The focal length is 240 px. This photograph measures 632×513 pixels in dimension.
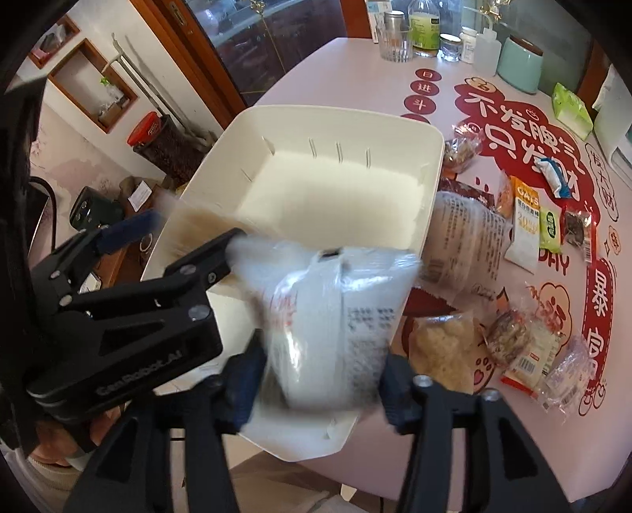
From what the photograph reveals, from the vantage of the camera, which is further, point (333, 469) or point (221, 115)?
point (221, 115)

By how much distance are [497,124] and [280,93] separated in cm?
41.4

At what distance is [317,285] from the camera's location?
96 millimetres

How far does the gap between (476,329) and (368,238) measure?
0.155 m

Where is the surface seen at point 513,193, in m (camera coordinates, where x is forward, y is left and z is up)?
(0.216, -0.246, 0.099)

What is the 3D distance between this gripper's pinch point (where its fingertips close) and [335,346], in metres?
0.041

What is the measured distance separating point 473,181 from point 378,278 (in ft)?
0.872

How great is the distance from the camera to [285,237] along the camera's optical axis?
281mm

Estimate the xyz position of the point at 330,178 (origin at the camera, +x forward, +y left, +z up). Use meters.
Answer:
(0.291, -0.016, 0.119)

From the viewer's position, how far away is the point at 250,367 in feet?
0.284

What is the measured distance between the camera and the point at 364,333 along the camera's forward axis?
0.091 meters

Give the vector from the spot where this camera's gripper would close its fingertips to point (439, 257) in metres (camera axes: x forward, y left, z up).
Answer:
(0.072, -0.111, 0.050)

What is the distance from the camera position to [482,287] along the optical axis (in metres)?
0.186

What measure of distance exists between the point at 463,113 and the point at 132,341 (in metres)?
0.479

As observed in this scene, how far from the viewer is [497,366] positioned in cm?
19.0

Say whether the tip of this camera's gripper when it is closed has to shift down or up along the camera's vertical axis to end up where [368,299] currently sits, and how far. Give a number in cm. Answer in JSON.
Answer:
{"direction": "up", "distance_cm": 2.6}

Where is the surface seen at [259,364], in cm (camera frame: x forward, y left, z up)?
(9.3, 2.4, -3.8)

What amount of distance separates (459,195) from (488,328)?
0.143m

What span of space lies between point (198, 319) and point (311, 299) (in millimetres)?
43

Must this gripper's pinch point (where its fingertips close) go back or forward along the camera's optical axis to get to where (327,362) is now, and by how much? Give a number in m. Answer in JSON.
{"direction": "back", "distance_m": 0.039}

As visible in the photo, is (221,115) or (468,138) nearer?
(468,138)

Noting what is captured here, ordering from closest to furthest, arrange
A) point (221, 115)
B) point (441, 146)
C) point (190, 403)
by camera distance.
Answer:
point (190, 403)
point (441, 146)
point (221, 115)

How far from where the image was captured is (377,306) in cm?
9.4

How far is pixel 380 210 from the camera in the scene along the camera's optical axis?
264 millimetres

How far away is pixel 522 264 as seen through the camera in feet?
0.675

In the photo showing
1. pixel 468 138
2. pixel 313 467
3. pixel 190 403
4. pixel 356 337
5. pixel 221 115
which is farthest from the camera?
pixel 221 115

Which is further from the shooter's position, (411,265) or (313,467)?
(313,467)
